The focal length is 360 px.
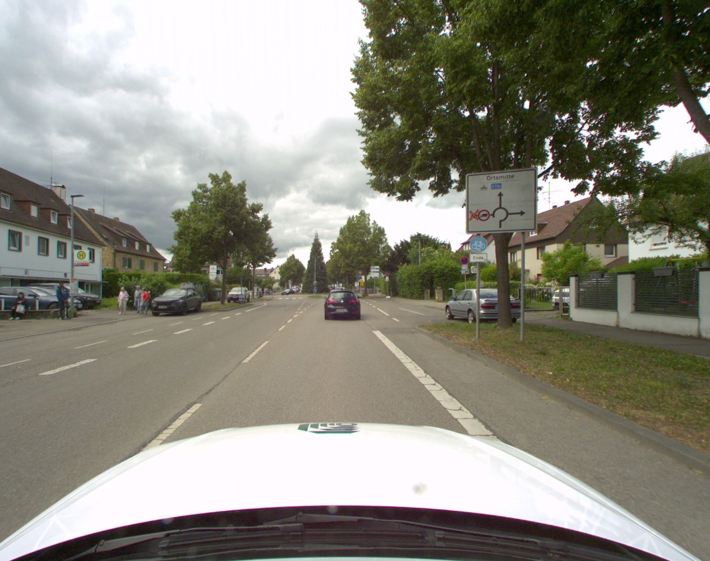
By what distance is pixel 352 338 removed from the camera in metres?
10.9

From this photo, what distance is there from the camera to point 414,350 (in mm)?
8701

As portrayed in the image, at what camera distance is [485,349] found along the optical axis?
8153 mm

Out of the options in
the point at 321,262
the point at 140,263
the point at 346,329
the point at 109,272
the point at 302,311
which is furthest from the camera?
the point at 321,262

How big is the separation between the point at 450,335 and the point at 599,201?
782cm

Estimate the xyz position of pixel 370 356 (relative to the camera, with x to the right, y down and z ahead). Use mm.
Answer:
(307, 1655, 8026)

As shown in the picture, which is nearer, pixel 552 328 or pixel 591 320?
pixel 552 328

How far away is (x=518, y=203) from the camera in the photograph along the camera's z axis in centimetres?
928

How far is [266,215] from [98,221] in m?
32.6

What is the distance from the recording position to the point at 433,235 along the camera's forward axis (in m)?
47.3

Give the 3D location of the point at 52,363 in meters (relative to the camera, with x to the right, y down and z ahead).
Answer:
(-6.56, 1.77, 7.28)

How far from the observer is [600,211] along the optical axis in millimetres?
13338

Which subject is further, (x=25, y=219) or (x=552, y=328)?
(x=25, y=219)

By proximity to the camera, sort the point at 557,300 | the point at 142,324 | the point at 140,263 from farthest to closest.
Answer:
the point at 140,263, the point at 557,300, the point at 142,324

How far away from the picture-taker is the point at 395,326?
13810 mm

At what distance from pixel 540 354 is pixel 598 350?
1393mm

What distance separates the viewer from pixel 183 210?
2876 cm

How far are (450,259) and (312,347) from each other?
32.8m

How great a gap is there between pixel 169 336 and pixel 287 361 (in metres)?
6.14

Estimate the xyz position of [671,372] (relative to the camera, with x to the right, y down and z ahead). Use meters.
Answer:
(4.72, 1.37, 5.89)

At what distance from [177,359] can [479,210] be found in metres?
8.02

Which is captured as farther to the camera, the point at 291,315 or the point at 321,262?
the point at 321,262

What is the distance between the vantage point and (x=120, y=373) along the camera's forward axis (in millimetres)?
6302
